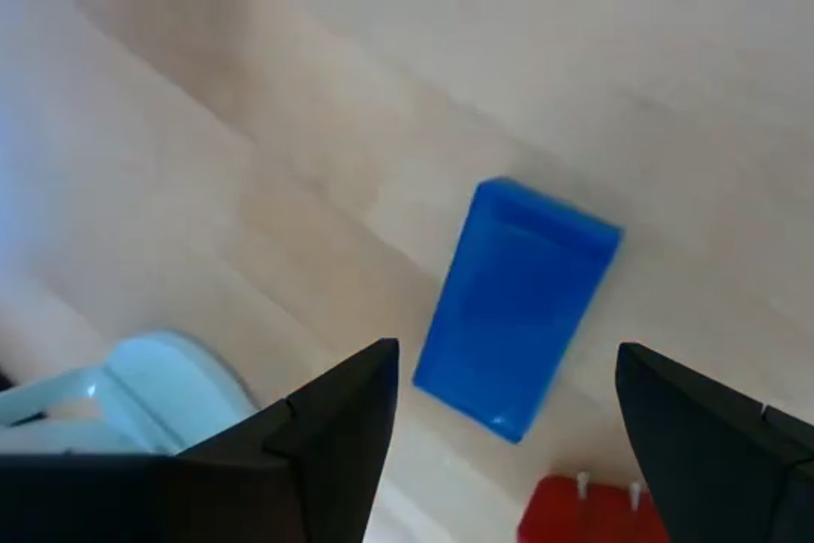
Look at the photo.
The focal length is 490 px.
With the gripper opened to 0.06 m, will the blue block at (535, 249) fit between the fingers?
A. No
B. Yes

B

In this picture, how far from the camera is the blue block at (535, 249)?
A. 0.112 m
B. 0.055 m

A

